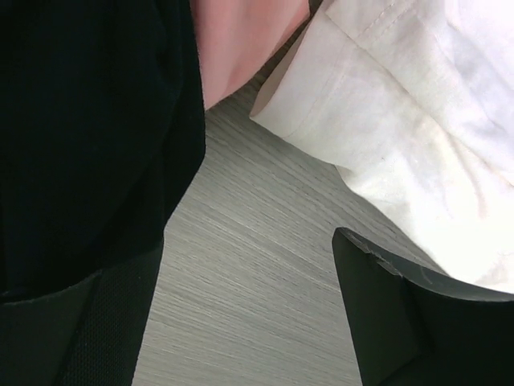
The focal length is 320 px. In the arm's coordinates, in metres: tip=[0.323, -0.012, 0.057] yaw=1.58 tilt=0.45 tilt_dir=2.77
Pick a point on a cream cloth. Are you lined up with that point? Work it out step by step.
Cream cloth: at (391, 90)
Where the gripper would land: (237, 191)
Offset right in the image ≈ 0.087 m
Offset up in the image ≈ 0.058 m
Image right, in the arm's axes = (cos(yaw), sin(yaw)) = (cos(1.58), sin(1.58)) = (-0.009, 1.000)
Image up, in the arm's axes = (-sin(yaw), cos(yaw)) = (-1.000, -0.009)
Move = offset right × image right + offset up × image up = 0.087 × (-0.009, 1.000) + 0.058 × (-1.000, -0.009) = (-0.059, 0.086) m
New position = tip + move = (0.323, -0.012) + (-0.059, 0.086) = (0.264, 0.074) m
Distance to move = √((-0.059)² + 0.086²) = 0.104 m
Lined up (within 0.02 m)? 0.104 ≥ 0.02, so no
